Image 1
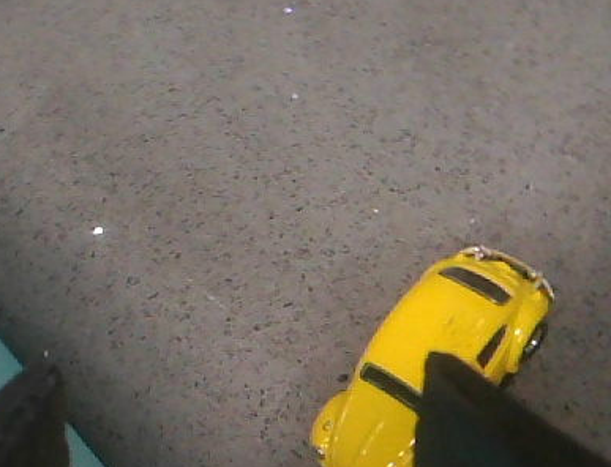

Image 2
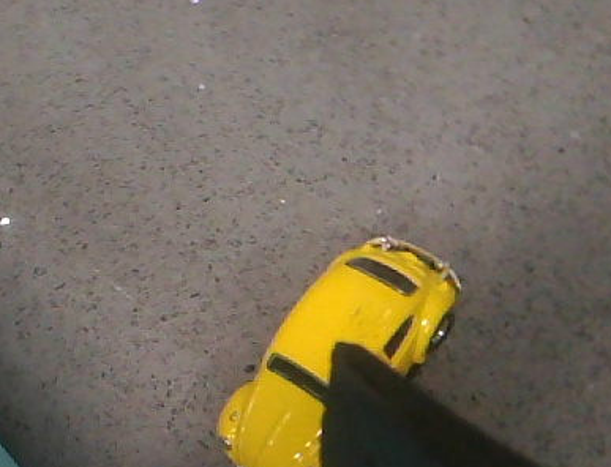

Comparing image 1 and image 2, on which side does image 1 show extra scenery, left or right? left
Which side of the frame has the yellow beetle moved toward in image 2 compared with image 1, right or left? left
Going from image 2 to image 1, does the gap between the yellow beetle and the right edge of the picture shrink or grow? shrink
